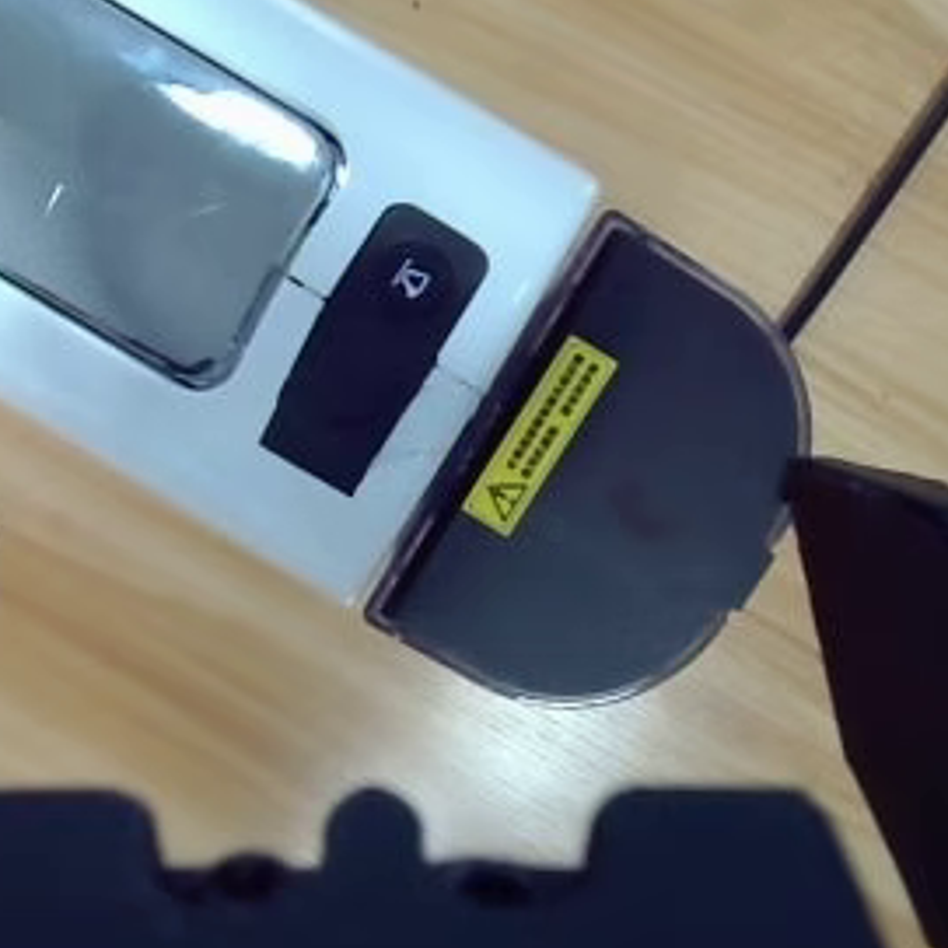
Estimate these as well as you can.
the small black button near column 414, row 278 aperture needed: 2.1 cm
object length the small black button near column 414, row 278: 4.7 cm
